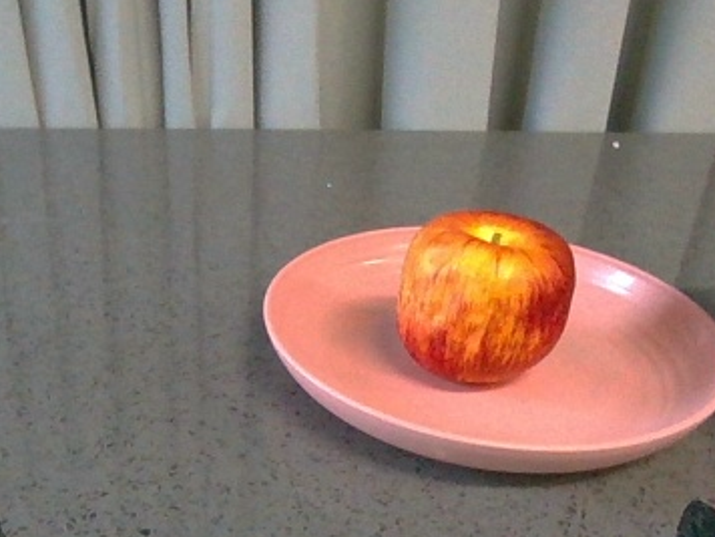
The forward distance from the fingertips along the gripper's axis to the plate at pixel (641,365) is 8.8 inches.
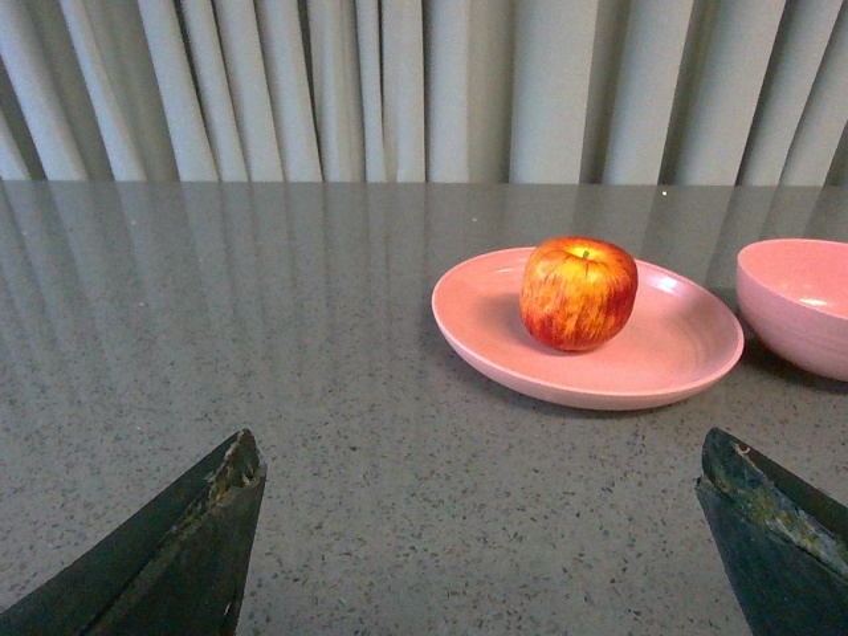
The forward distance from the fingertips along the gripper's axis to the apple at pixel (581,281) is 7.7 inches.
